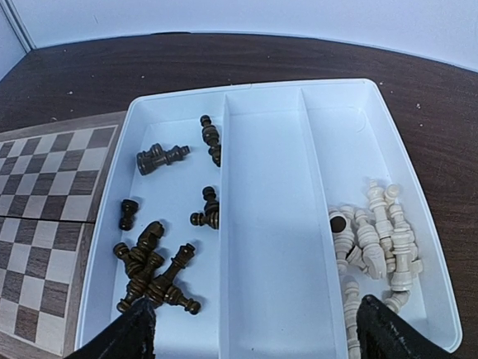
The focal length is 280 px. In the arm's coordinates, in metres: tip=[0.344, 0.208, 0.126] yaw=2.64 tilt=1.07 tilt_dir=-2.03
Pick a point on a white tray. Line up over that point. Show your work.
White tray: pixel (284, 192)
Spot straight below the gripper: (270, 332)
Error right in the image: about 0.017 m
Error up in the image: about 0.120 m
Image right, in the arm's axes = (cos(yaw), sin(yaw)) = (cos(2.64), sin(2.64)) = (-0.877, 0.481)
Image up, in the arm's axes = (-sin(yaw), cos(yaw)) = (-0.481, -0.877)
Move = error right * image right + error up * image up = 0.017 * (-0.877, 0.481) + 0.120 * (-0.481, -0.877) = (-0.073, -0.097) m
Target = tip + move = (0.344, 0.208) + (-0.073, -0.097) = (0.271, 0.111) m
Distance to move = sqrt((-0.073)^2 + (-0.097)^2) = 0.121 m
Lined up before the move (within 0.02 m)? 0.121 >= 0.02, so no
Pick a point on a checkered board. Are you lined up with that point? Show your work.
Checkered board: pixel (42, 177)
Spot straight below the gripper: (270, 332)
Error right in the image: about -0.248 m
Error up in the image: about 0.133 m
Image right, in the arm's axes = (cos(yaw), sin(yaw)) = (cos(2.64), sin(2.64)) = (-0.877, 0.481)
Image up, in the arm's axes = (-sin(yaw), cos(yaw)) = (-0.481, -0.877)
Move = error right * image right + error up * image up = -0.248 * (-0.877, 0.481) + 0.133 * (-0.481, -0.877) = (0.154, -0.236) m
Target = tip + move = (0.344, 0.208) + (0.154, -0.236) = (0.498, -0.028) m
Distance to move = sqrt(0.154^2 + (-0.236)^2) = 0.282 m
Lined up (within 0.02 m)? 0.282 >= 0.02, so no
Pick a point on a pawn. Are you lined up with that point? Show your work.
Pawn: pixel (368, 237)
Spot straight below the gripper: (270, 332)
Error right in the image: about 0.080 m
Error up in the image: about 0.063 m
Image right, in the arm's axes = (cos(yaw), sin(yaw)) = (cos(2.64), sin(2.64)) = (-0.877, 0.481)
Image up, in the arm's axes = (-sin(yaw), cos(yaw)) = (-0.481, -0.877)
Move = error right * image right + error up * image up = 0.080 * (-0.877, 0.481) + 0.063 * (-0.481, -0.877) = (-0.100, -0.017) m
Target = tip + move = (0.344, 0.208) + (-0.100, -0.017) = (0.244, 0.191) m
Distance to move = sqrt((-0.100)^2 + (-0.017)^2) = 0.101 m
Lined up (within 0.02 m)? 0.101 >= 0.02, so no
